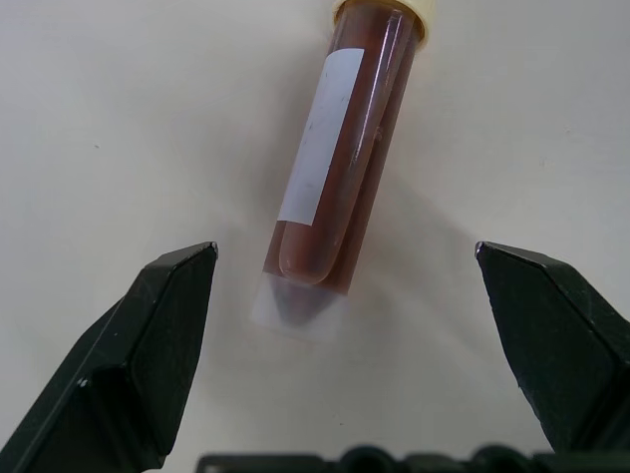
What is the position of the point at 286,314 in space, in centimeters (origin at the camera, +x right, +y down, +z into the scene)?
(-0.8, 2.3, 11.7)

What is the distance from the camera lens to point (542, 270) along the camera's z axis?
0.074 m

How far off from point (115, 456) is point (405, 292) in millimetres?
86

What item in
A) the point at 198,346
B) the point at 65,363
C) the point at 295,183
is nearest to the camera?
the point at 65,363

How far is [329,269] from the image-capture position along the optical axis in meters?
0.109

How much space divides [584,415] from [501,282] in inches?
1.24

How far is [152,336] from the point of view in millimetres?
65

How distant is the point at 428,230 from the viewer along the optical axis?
0.123m

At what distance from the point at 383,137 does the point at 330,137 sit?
0.051 feet

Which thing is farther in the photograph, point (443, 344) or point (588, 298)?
point (443, 344)

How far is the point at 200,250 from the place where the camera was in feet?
0.298

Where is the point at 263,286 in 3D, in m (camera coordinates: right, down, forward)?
(-0.016, 0.015, 0.119)

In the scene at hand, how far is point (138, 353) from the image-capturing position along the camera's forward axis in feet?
0.199

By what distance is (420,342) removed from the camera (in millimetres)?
117

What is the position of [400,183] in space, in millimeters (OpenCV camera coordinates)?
(28, -17, 127)

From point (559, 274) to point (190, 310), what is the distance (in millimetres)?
73

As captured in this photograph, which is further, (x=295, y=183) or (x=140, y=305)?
(x=295, y=183)

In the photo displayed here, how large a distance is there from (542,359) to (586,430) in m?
0.013

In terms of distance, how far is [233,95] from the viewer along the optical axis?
0.466 ft

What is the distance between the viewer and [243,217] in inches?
5.21

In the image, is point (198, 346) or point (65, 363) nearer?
point (65, 363)

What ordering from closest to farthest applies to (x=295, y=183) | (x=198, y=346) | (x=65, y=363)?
(x=65, y=363)
(x=198, y=346)
(x=295, y=183)

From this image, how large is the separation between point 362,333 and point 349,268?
2.2 cm
